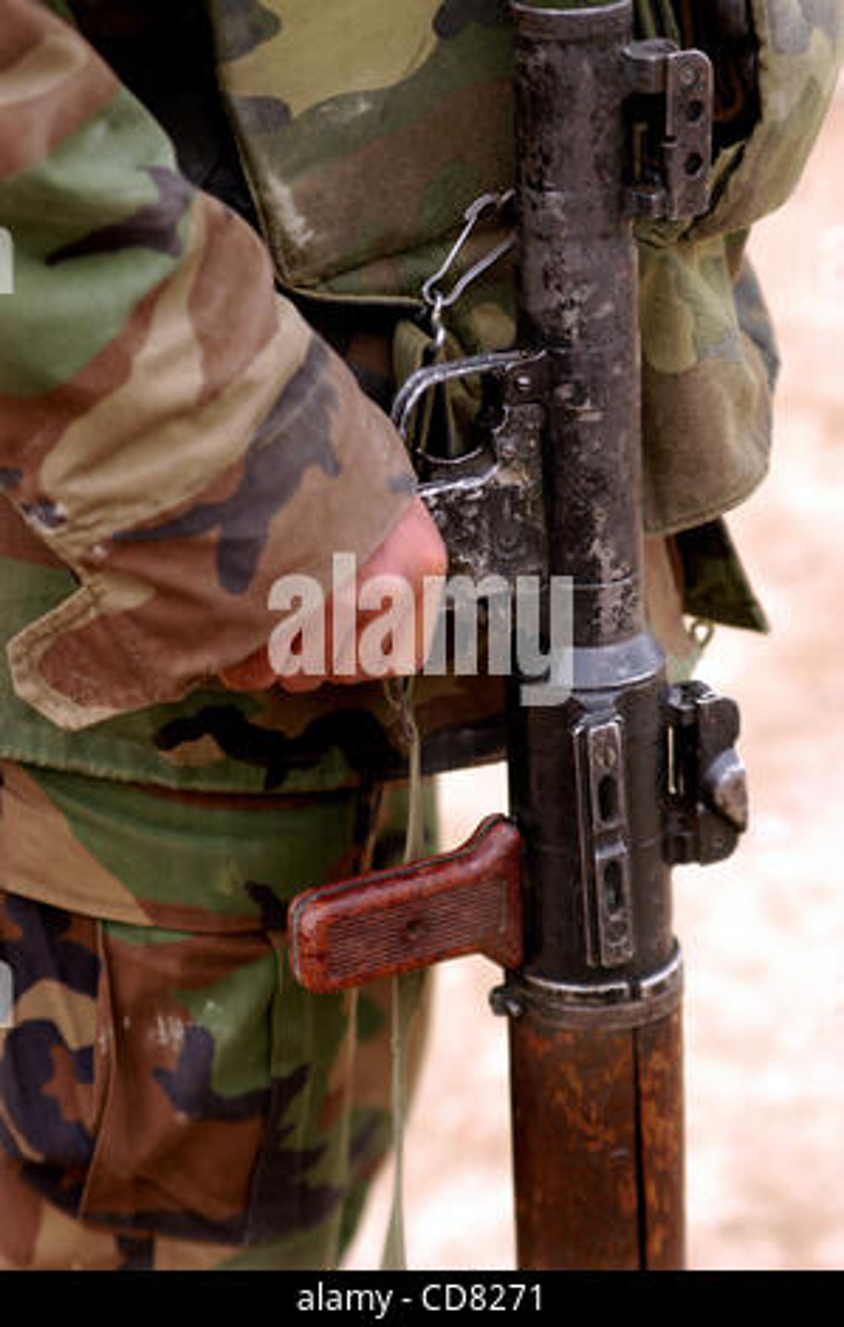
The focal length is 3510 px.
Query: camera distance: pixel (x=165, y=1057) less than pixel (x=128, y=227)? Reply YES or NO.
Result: NO
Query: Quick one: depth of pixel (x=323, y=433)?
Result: 1.18 meters
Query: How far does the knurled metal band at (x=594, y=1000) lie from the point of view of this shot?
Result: 1.31 meters
